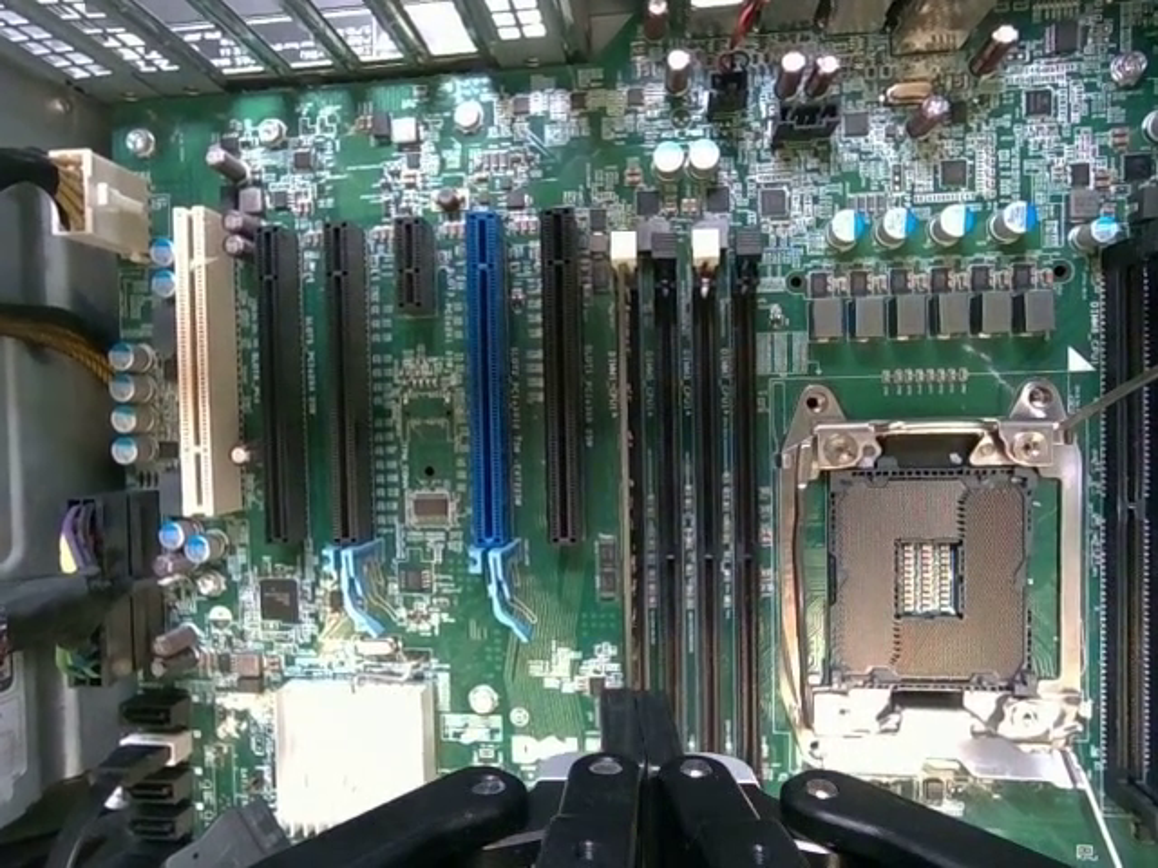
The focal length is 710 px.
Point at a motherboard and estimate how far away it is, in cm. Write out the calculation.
Location: (670, 366)
Opposite edges: (116, 433), (1144, 433)
Size in pixels = 1144 − 116 = 1028 px
Real size ≈ 28.3 cm
Depth = focal length × real size / size in pixels = 710 × 28.3 / 1028 = 19.5 cm
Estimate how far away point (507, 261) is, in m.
0.200
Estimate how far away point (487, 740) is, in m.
0.205
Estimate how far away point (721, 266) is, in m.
0.189
